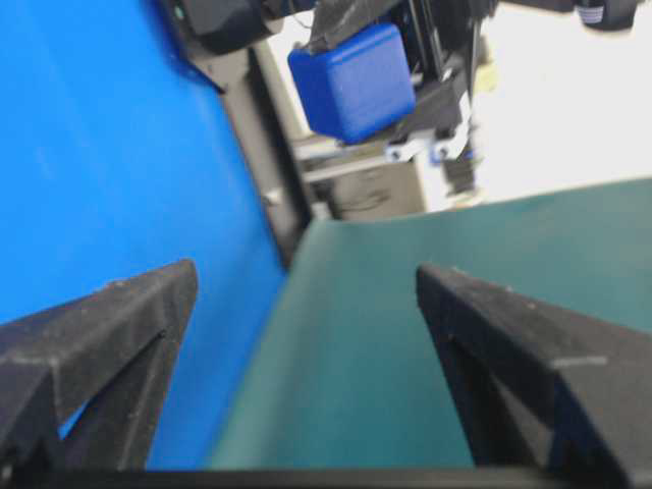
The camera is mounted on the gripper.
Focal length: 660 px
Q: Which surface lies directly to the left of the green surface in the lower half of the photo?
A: A bright blue surface
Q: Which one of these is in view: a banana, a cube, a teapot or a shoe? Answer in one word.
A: Cube
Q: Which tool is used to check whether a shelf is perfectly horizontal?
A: A spirit level
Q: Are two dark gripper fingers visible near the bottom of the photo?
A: Yes, one on each side
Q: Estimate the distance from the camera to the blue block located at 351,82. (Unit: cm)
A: 27.8 cm.
